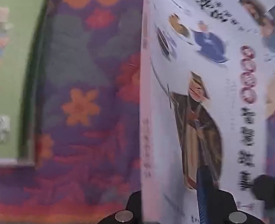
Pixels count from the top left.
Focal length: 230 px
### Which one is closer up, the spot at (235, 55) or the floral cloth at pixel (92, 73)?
the floral cloth at pixel (92, 73)

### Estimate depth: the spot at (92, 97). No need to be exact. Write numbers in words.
eighteen centimetres

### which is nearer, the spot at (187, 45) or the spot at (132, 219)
the spot at (132, 219)

